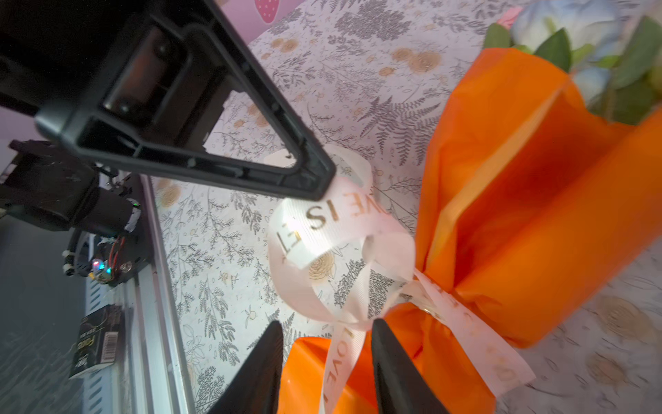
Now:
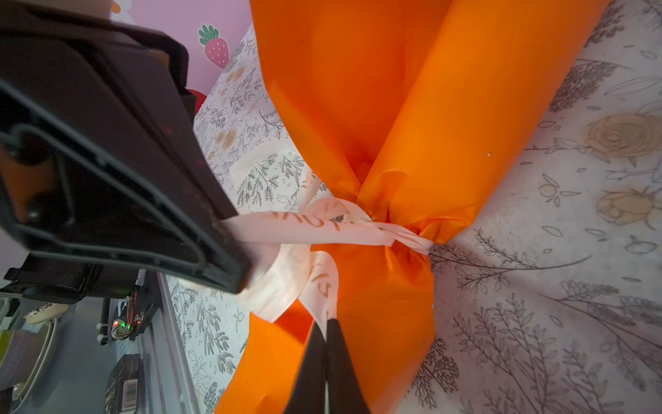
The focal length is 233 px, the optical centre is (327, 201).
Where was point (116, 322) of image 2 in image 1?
[96, 262]
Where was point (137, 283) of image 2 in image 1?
[126, 227]
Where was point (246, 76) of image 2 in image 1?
[297, 55]
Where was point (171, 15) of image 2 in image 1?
out of view
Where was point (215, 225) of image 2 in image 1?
moved
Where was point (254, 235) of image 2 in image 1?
moved
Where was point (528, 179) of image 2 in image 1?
hidden
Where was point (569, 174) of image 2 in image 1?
[576, 327]
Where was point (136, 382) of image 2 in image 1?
[116, 335]
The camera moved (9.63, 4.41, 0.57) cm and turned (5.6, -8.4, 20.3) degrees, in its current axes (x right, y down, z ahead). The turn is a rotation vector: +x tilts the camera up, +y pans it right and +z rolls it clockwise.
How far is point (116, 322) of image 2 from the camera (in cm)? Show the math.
In image 1: (96, 262)
Lens distortion: small, but non-square pixels can throw off triangulation
Depth by eye ≈ 35.1 cm
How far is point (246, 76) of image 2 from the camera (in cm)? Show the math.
In image 1: (297, 55)
Lens distortion: small, but non-square pixels can throw off triangulation
Depth by eye ≈ 48.6 cm
